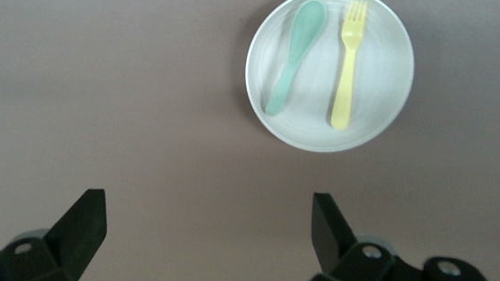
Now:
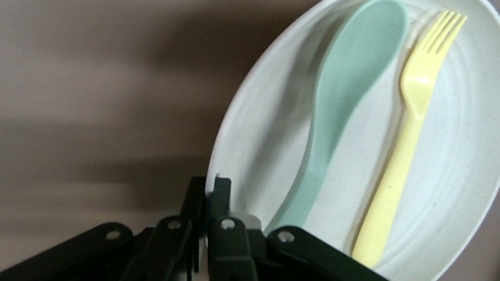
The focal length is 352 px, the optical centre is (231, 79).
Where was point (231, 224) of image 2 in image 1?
on the gripper
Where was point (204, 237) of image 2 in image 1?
on the gripper
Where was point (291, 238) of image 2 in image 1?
on the gripper
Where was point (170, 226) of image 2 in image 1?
on the gripper
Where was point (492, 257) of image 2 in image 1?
out of view
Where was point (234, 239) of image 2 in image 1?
on the gripper
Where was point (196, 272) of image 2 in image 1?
on the gripper
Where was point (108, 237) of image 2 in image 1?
on the gripper
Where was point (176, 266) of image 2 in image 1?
on the gripper
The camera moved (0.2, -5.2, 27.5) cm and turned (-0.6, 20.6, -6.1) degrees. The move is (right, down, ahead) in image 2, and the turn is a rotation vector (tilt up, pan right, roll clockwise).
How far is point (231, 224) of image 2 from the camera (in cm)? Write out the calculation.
Same point in image 1: it moves with the camera, so can't triangulate
Depth ≈ 11.9 cm
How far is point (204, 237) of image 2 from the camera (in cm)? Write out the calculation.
Same point in image 1: it moves with the camera, so can't triangulate
Depth ≈ 13.8 cm
